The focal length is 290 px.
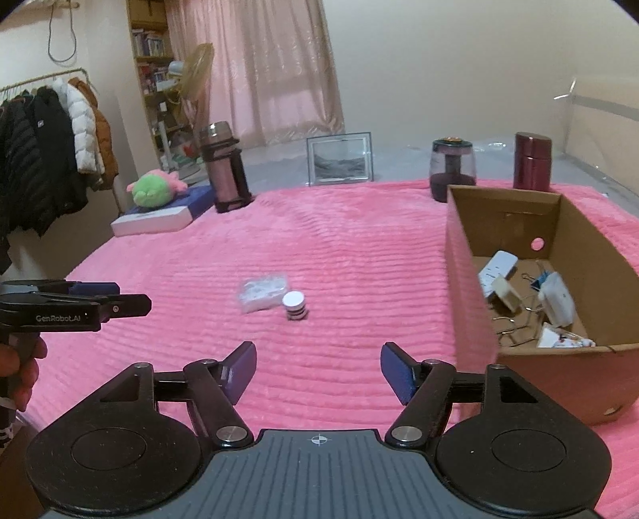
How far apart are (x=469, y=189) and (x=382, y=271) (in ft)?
0.642

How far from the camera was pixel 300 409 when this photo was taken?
29.8 cm

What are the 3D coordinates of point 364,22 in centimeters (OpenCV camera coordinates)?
(21.6, -119.6, 102.2)

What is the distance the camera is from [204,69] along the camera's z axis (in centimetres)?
152.5

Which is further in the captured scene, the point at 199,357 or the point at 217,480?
the point at 199,357

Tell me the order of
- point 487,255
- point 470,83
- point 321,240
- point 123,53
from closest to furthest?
point 487,255 < point 321,240 < point 470,83 < point 123,53

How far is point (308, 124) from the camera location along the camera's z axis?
2.047m

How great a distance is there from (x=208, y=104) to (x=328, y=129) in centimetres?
104.0

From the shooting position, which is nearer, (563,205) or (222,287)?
(563,205)

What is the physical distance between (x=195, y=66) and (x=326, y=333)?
6.390ft

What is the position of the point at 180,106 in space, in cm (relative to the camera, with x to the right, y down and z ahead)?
(-107.8, -131.3, 188.1)

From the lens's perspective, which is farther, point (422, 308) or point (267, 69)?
point (267, 69)

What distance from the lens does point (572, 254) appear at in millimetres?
332

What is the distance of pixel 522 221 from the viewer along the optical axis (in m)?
0.402

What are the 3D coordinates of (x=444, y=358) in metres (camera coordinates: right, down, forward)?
(0.143, 0.095, 0.311)

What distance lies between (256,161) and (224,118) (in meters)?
0.896

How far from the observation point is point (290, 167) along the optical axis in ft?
4.217

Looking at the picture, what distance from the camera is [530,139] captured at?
55.7 centimetres

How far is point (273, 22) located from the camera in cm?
160.7

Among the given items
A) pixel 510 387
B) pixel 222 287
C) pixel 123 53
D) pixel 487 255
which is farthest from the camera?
pixel 123 53

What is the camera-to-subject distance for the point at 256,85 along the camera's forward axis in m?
1.921

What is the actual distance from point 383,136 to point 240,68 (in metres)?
1.402

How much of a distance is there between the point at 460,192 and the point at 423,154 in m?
0.868
